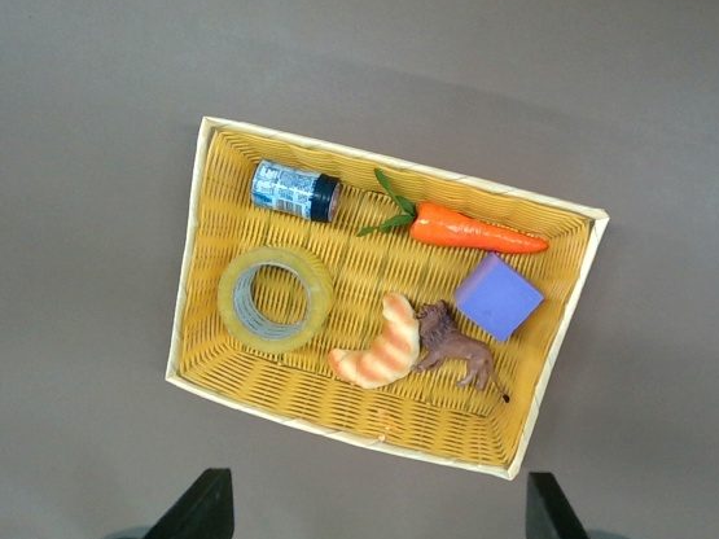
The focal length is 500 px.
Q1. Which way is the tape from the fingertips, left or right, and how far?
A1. 156 mm to the left, more or less.

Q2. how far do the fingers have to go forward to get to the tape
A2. 369 mm forward.

